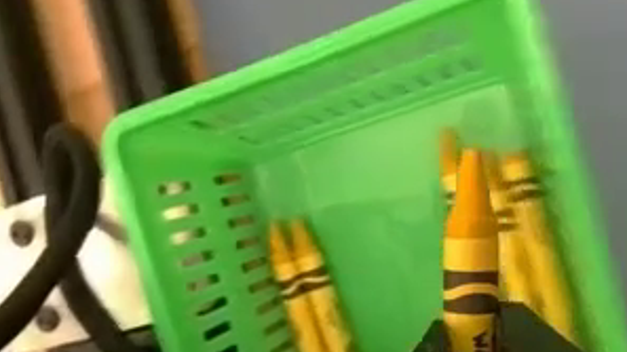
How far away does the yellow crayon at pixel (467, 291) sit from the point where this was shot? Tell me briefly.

About 0.095 m from the camera.

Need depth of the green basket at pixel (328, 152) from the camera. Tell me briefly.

0.217 m or so.

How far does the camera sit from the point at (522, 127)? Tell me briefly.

Looks like 0.194 m.

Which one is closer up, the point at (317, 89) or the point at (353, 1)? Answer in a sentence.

The point at (317, 89) is closer.

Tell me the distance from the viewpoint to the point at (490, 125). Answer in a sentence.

It's about 0.198 m away.

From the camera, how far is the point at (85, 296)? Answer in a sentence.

It's 0.217 m away.

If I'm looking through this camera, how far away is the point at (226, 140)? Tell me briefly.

0.200 m.

